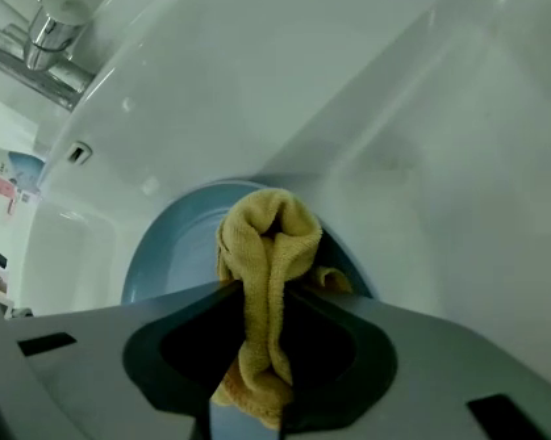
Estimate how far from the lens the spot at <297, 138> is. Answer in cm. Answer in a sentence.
The spot at <297, 138> is at a depth of 11.1 centimetres.

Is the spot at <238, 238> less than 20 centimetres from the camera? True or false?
true

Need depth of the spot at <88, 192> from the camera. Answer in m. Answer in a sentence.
Relative to the camera, the spot at <88, 192> sits at a depth of 0.188 metres.

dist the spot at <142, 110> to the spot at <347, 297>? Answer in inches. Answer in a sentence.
The 3D distance between the spot at <142, 110> and the spot at <347, 297> comes to 5.7 inches.

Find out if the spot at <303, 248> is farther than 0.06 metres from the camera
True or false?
true

